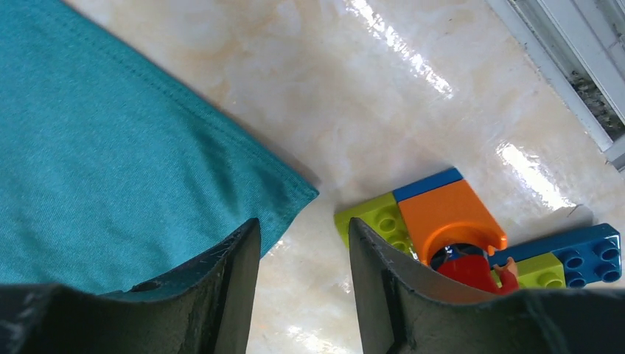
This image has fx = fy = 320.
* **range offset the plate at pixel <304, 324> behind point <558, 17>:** Not in view
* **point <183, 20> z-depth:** 4.8 inches
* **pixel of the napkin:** <110, 147>
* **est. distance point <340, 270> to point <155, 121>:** 5.0 inches
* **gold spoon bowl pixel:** Gold spoon bowl not visible
